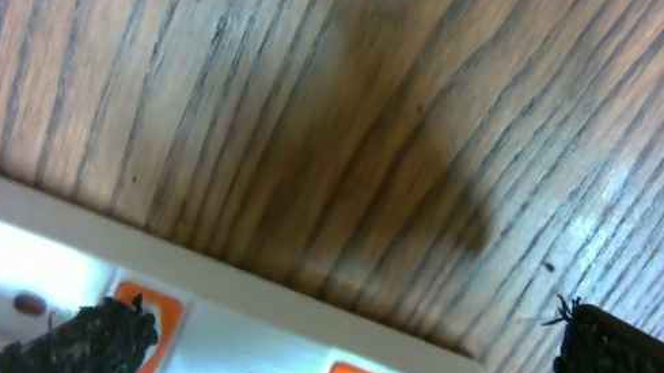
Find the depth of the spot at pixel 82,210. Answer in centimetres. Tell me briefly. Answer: About 11.8cm.
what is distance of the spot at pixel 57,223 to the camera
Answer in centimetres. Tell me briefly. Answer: Somewhere near 11.0cm.
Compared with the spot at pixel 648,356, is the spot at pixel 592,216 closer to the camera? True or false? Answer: False
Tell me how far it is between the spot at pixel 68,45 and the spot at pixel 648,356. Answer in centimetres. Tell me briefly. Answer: Straight line: 13.5cm.
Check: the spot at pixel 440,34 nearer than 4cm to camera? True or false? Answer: False
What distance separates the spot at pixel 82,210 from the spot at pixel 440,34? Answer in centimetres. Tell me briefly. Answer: Just about 10.1cm.
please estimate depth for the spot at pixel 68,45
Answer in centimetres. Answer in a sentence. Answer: The camera is 10.7cm from the spot at pixel 68,45.
